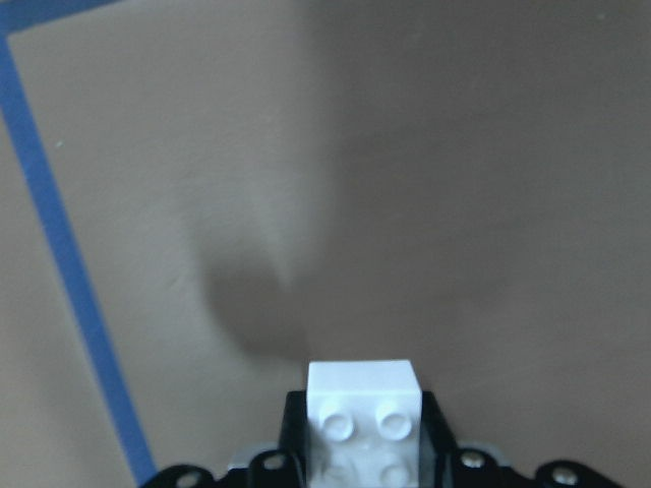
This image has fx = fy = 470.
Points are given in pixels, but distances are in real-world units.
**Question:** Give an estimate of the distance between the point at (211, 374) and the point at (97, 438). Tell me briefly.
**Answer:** Roughly 56 mm.

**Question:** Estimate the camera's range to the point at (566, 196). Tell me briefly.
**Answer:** Estimated at 180 mm.

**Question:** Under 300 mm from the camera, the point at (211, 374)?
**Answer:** yes

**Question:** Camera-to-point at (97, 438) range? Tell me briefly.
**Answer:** The camera is 195 mm from the point at (97, 438).

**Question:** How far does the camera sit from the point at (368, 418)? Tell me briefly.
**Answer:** Around 135 mm.

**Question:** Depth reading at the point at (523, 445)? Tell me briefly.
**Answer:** Somewhere near 197 mm.

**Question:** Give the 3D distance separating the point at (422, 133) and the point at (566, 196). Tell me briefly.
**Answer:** Roughly 61 mm.

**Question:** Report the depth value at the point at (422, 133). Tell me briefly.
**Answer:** About 175 mm.

